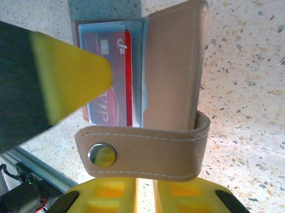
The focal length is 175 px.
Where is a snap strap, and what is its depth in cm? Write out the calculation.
Pixel: (147, 151)
Endpoints: (82, 161), (206, 144)
Apparent size = √((206 − 82)² + (161 − 144)²) = 125 px
True size ≈ 4.4 cm
Depth = focal length × true size / apparent size = 175 × 4.4 / 125 = 6.2 cm
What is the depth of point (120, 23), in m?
0.121
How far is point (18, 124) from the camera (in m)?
0.063
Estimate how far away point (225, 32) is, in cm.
10.2
